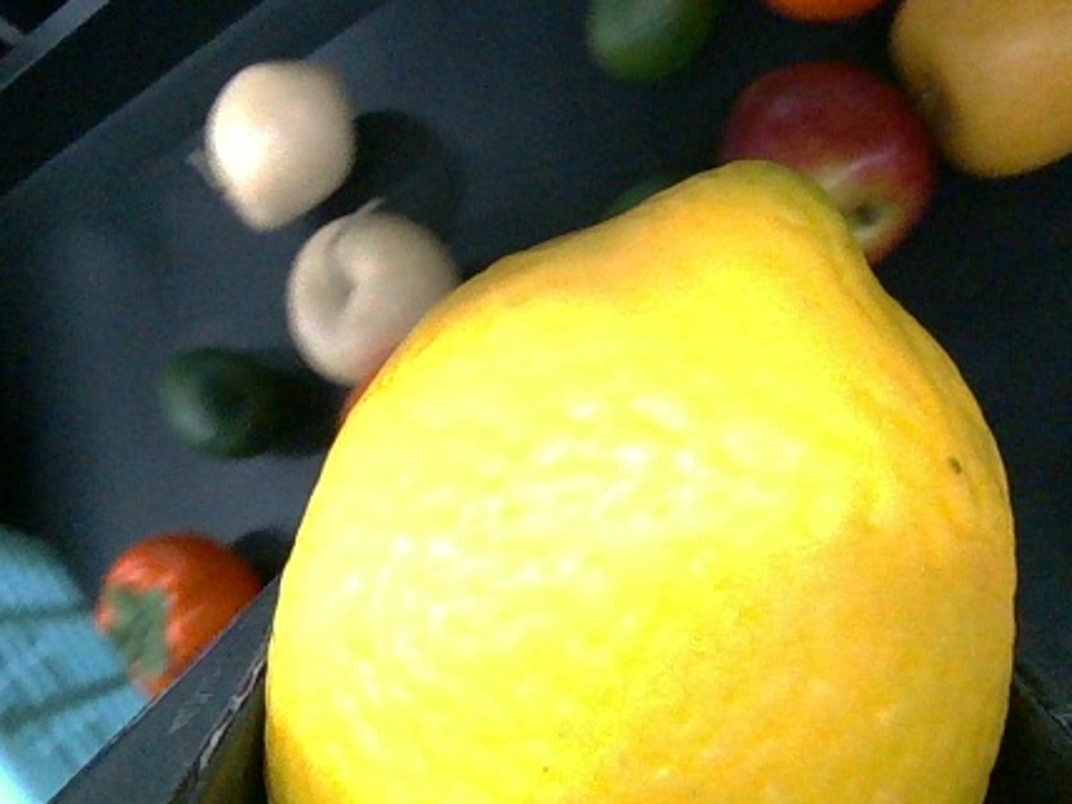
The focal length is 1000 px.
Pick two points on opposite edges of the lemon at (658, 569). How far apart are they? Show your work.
Actual size ~ 5.5 cm
Endpoints: (286, 569), (1013, 569)
Apparent size = 1013 - 286 = 727 px
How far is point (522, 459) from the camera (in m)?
0.068
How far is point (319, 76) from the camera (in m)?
0.566
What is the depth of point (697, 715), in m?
0.064
